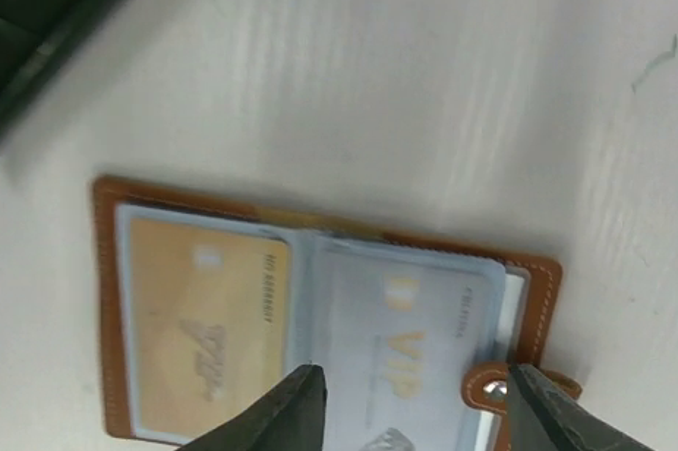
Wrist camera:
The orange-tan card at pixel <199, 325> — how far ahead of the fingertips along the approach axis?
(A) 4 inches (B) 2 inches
(B)
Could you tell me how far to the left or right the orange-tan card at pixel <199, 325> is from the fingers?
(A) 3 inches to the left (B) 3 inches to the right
(A)
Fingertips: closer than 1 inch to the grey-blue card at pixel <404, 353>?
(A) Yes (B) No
(B)
